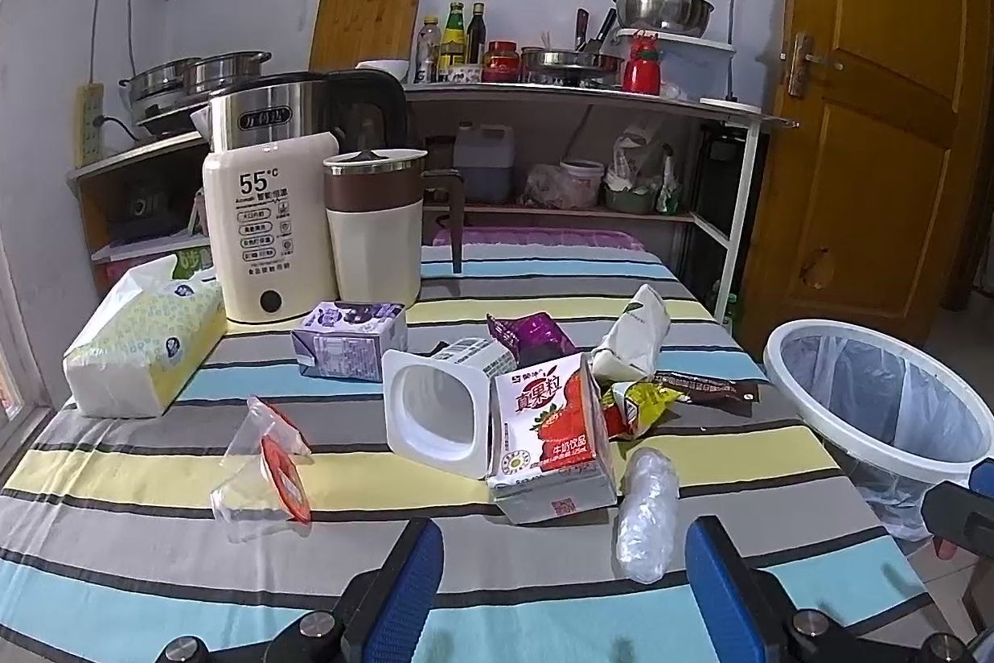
If the image were flipped only top to bottom, which side of the tissue pack would the brown-lidded jug be on, right or left?
Right
If the image were rotated 180 degrees in its own plane, which side of the brown-lidded jug would the brown wrapper at pixel column 707, row 389 be on, right or left?
Left
After a quarter turn clockwise of the image, which of the brown-lidded jug or the brown wrapper at pixel column 707, row 389 lies closer to the right edge?
The brown-lidded jug
Would moving the cream kettle leftward in the camera view bring it horizontally closer to the white pouch?
No
To slide the red lid toward the centre of the photo, which side of it should I push, left or right?
Left
A mislabeled point sits on the red lid although it was supposed to mark the white pouch. Is the mistake an offset to the left or right?
Left
